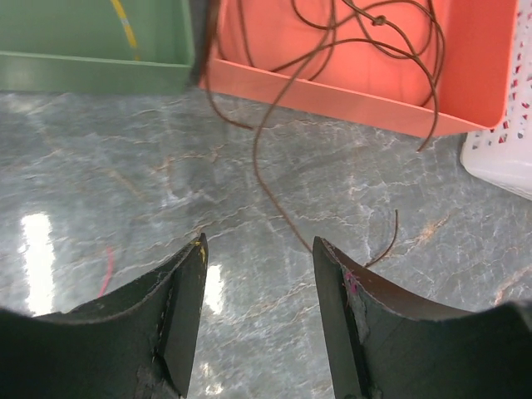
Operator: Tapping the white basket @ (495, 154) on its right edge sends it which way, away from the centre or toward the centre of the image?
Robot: toward the centre
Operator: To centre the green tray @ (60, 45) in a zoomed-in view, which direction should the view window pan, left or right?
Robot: left
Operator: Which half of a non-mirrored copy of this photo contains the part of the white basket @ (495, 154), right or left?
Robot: right
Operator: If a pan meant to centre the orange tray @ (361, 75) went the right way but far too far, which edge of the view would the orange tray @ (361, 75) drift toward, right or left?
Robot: left
